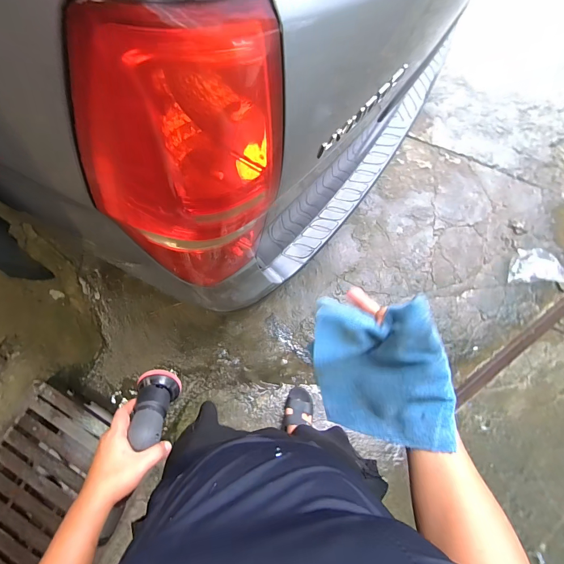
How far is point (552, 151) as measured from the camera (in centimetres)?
182.3

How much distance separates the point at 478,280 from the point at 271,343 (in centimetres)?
102.0

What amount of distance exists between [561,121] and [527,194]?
0.471m

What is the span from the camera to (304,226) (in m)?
0.995

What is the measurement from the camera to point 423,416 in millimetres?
439

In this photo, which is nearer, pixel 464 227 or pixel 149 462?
pixel 149 462

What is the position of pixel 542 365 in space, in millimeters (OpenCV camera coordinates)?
(1110, 361, 1515)

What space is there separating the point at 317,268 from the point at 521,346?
0.942 meters

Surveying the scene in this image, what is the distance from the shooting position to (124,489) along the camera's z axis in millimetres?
433

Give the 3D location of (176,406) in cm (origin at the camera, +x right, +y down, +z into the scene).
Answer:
(-45.0, 52.4, 134.9)

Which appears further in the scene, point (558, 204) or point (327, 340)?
point (558, 204)

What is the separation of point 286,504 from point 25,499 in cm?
140.8

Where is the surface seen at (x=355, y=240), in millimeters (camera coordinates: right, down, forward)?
(339, -196, 1589)

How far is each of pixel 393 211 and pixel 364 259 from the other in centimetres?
29.4

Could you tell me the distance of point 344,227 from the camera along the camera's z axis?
158.0cm

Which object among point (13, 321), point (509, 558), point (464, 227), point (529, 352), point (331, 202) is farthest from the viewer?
point (464, 227)

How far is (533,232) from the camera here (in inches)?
67.85

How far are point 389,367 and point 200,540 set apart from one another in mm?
298

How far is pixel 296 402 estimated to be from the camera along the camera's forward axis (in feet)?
4.412

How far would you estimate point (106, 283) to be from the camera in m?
1.428

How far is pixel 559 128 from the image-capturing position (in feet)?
6.022

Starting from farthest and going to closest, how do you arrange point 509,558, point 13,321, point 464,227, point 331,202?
point 464,227 → point 13,321 → point 331,202 → point 509,558

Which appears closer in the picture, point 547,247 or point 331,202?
point 331,202
